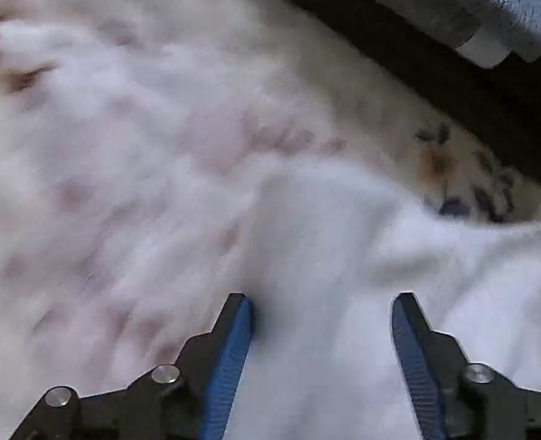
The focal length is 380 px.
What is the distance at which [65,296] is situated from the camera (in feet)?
0.488

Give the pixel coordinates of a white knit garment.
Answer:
(379, 278)

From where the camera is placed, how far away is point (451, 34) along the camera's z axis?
0.201 m

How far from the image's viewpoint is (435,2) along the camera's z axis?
0.187m

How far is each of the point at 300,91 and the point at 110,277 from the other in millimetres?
147

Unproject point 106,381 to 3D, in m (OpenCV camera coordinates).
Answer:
(-0.075, 0.072, 0.145)

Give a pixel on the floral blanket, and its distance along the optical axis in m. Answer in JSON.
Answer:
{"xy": [42, 64], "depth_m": 0.155}

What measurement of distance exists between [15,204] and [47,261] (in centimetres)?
3.1

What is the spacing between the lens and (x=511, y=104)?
0.222 meters

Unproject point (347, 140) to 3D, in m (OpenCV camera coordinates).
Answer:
(0.046, -0.048, 0.219)

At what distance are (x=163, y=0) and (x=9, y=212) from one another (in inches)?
5.66

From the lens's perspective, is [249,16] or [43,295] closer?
[43,295]

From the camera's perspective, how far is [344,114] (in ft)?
0.726

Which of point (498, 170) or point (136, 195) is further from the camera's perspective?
point (498, 170)

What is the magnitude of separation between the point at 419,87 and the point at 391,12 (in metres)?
0.060

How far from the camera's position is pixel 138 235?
6.56 inches

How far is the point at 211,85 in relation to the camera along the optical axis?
193mm

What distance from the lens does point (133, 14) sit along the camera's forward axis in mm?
179
